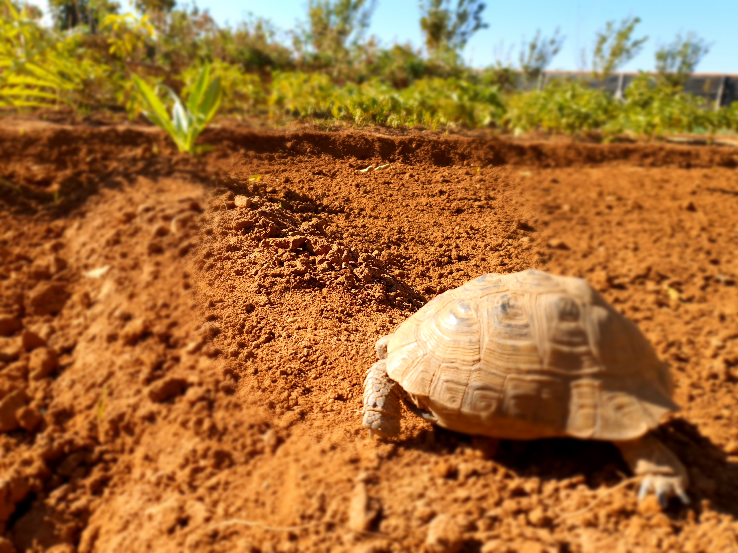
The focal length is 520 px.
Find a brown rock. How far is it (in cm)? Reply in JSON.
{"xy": [359, 509], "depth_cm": 29.6}
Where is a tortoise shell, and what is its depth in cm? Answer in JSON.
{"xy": [531, 361], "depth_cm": 30.3}
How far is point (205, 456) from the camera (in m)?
0.34
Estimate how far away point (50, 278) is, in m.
0.41
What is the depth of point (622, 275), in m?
0.29
